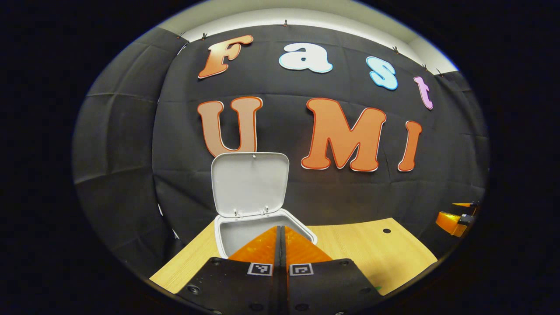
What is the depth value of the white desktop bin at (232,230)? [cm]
37.1 cm.
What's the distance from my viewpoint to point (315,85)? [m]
0.489 m.
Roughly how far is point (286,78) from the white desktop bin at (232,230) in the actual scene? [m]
0.676 m.
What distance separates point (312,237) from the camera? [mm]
283 mm.
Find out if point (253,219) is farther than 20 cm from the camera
Yep.
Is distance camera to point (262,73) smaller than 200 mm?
Nope.
